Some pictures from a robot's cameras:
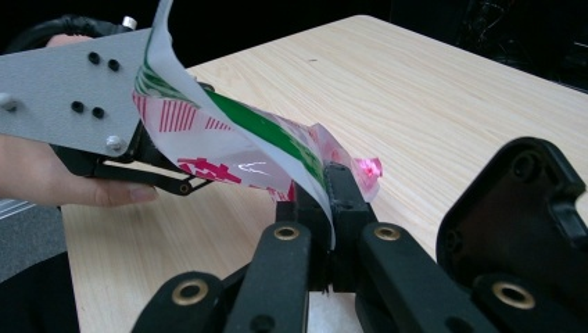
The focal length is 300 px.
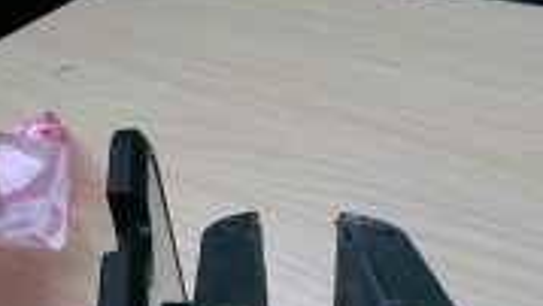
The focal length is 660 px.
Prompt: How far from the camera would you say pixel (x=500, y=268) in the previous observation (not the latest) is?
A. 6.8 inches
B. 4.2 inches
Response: B

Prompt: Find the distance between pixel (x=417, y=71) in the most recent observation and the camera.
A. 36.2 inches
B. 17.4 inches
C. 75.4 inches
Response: B

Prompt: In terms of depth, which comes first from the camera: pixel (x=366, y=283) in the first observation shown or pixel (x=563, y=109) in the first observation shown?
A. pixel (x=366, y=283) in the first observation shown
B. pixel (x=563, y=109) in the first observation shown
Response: A

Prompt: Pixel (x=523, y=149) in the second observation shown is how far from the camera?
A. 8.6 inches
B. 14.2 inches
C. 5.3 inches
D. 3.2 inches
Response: B

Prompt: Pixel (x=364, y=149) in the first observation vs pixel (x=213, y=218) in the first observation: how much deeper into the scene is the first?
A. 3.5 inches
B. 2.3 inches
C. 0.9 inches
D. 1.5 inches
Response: B

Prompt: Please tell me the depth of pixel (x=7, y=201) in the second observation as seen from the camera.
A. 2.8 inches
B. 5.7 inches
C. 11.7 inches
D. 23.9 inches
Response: C

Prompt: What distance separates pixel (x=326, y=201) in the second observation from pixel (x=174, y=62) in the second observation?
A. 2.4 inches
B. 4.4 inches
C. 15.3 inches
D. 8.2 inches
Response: D

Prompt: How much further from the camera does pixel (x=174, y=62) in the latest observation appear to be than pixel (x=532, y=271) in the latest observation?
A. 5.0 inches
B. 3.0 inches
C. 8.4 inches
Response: C

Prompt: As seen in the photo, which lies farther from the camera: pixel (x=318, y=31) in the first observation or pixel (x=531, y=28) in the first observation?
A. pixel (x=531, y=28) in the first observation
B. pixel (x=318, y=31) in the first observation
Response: A

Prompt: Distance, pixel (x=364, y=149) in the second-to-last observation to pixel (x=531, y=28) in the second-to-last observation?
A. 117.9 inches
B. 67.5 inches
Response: B

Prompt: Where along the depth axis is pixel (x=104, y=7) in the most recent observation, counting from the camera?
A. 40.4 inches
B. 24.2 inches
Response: B

